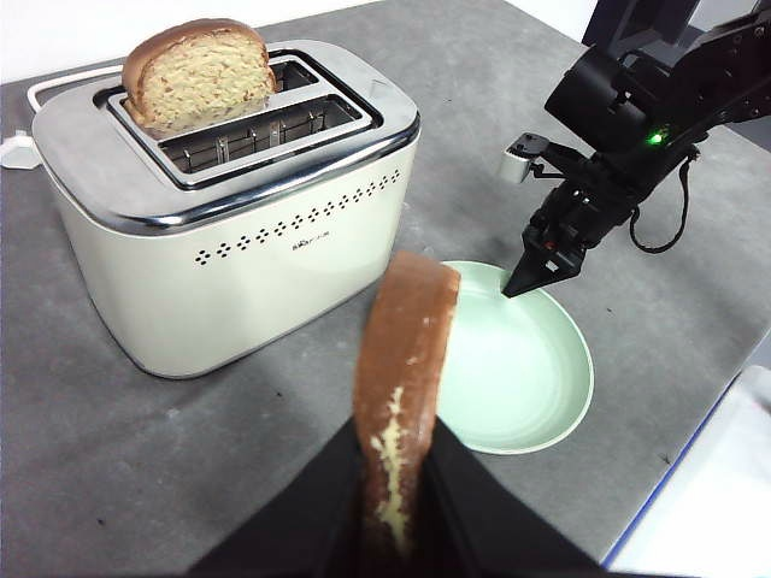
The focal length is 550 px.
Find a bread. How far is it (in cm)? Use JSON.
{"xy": [404, 375], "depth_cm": 9.7}
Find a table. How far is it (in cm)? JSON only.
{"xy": [146, 471], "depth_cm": 39.2}
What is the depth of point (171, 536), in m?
0.37
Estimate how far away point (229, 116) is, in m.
0.38
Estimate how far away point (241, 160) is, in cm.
34.7
